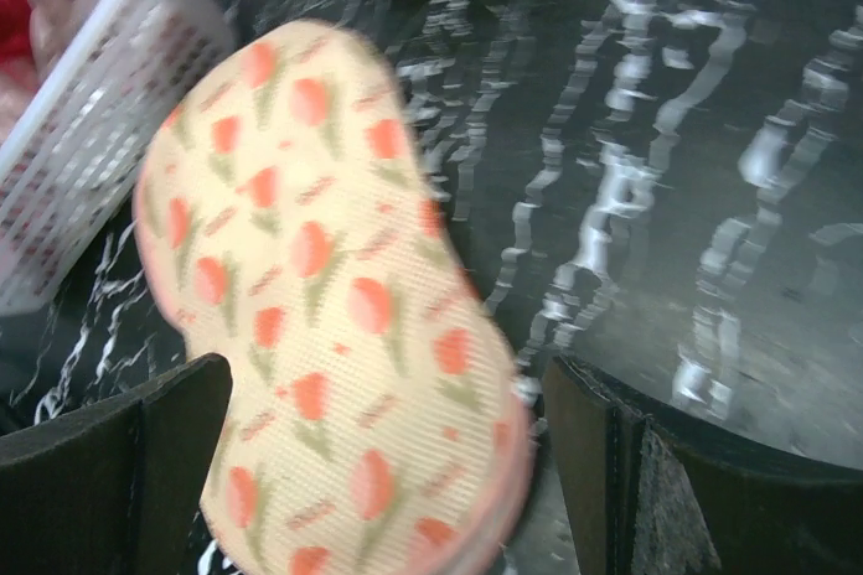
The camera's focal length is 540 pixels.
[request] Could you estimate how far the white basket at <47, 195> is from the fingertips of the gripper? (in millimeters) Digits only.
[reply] 318
